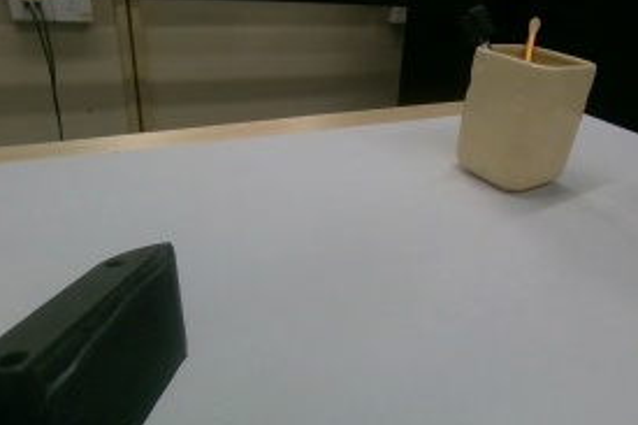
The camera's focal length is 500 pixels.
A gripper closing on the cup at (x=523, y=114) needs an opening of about 4in.
